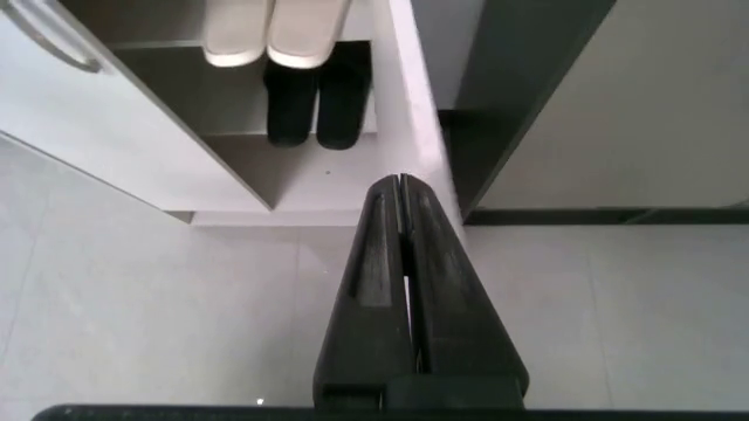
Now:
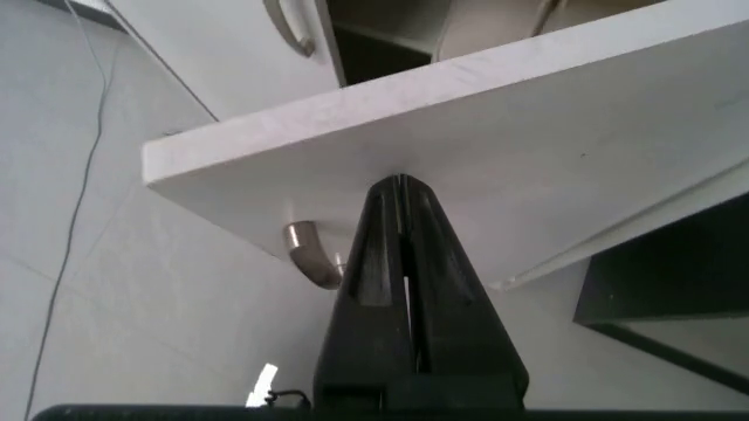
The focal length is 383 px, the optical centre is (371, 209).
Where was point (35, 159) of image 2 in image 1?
out of view
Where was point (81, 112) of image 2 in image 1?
out of view
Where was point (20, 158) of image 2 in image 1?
out of view
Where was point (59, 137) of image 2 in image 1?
out of view
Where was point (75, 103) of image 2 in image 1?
out of view
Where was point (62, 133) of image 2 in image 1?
out of view
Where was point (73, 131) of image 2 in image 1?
out of view
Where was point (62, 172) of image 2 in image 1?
out of view
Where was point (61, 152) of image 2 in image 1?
out of view
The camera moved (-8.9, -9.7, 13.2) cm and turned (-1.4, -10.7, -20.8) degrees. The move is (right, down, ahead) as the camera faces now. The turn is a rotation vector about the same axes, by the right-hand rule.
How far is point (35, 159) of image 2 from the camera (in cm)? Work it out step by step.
In image 1: out of view, so can't triangulate
Depth ≈ 108.8 cm
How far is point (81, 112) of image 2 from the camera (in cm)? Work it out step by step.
In image 1: out of view, so can't triangulate
Depth ≈ 111.5 cm
